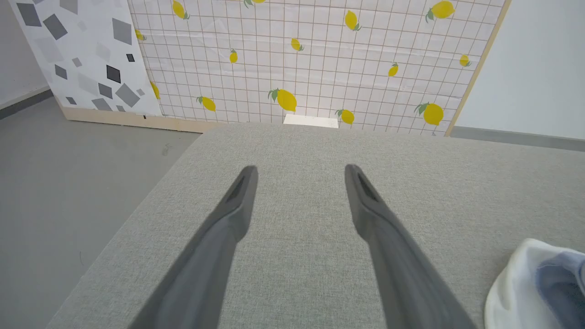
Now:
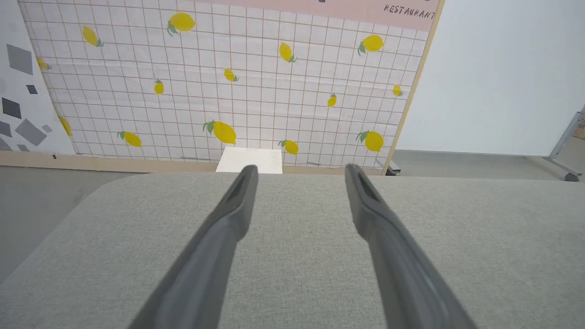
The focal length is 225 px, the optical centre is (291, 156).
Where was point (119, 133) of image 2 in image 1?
[197, 98]
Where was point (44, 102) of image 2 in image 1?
[140, 68]
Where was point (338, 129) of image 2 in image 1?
[396, 100]
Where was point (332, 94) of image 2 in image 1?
[394, 63]
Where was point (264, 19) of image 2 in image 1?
out of view
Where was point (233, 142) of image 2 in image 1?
[293, 110]
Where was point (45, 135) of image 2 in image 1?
[138, 98]
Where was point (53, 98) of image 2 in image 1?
[147, 65]
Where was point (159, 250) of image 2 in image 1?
[267, 168]
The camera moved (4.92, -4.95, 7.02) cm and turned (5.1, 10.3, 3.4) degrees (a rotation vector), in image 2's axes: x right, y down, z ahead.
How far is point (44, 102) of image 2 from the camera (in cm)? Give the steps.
Match in image 1: (140, 68)
Lens distortion: too large to triangulate
Depth by eye ≈ 67.6 cm
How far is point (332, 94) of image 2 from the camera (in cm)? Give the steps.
Match in image 1: (394, 63)
Lens distortion: small
With the camera's turn undone = (394, 63) rotated by (-5.1, -10.3, -3.4) degrees = (341, 86)
Disparity in x = 341 - 332 = 9 px, too small to triangulate
Depth by eye ≈ 74.6 cm
